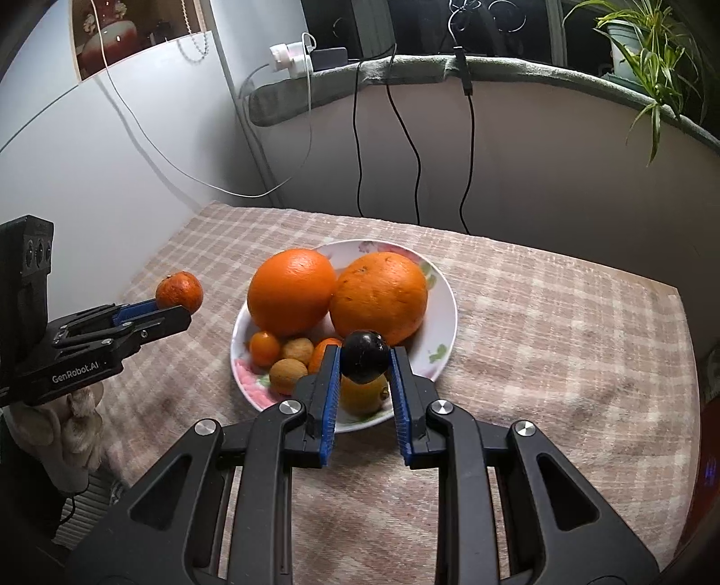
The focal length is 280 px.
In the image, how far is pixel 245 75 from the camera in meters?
0.456

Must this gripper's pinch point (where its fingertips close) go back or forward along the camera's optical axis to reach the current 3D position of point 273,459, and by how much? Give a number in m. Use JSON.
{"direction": "back", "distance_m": 0.074}

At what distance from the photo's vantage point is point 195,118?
416 mm

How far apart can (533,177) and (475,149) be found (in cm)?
9.0

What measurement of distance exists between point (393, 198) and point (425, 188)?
68mm

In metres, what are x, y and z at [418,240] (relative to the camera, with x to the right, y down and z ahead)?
(0.062, -0.049, 0.302)

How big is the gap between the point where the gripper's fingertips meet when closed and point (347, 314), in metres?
0.053

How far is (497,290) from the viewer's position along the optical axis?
23.3cm

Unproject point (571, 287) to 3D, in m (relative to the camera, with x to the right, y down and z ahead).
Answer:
(0.204, 0.003, 0.214)

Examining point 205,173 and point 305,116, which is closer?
point 305,116

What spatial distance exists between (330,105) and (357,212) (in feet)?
0.709

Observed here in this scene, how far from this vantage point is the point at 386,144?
39.7cm

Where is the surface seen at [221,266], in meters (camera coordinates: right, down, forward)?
(-0.191, -0.025, 0.342)

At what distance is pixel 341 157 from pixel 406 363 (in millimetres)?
443

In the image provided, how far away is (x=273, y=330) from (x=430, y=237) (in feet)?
0.644

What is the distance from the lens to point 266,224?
0.389m

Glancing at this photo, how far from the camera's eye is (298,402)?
0.080 m

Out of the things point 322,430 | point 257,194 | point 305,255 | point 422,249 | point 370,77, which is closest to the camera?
point 322,430

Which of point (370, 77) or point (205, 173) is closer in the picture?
point (370, 77)

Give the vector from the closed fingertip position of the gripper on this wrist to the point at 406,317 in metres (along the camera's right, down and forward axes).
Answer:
(0.027, -0.015, 0.045)

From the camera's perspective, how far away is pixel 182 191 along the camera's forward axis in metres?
0.453

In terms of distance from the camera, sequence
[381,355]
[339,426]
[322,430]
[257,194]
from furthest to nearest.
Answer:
[257,194]
[339,426]
[381,355]
[322,430]

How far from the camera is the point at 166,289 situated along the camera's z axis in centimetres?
16.6

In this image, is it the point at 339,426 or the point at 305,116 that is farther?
the point at 305,116

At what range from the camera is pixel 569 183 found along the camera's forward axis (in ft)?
0.926

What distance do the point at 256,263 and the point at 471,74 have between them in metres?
0.367

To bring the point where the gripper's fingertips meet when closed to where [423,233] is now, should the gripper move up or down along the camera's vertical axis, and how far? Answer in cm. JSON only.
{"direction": "up", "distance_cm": 9.5}
